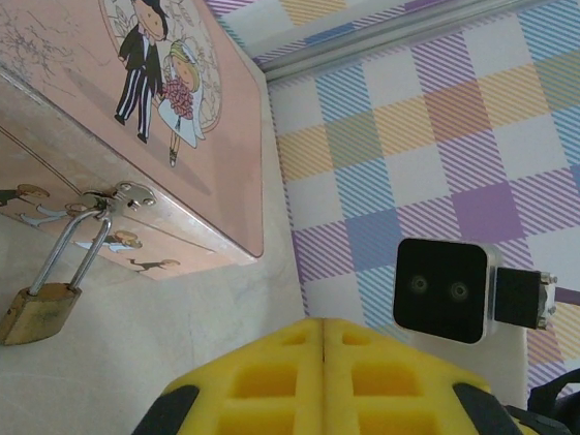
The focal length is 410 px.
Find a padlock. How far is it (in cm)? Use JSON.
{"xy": [37, 315], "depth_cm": 18.9}
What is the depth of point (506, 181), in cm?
62.2
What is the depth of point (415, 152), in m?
0.668
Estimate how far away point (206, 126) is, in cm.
25.7
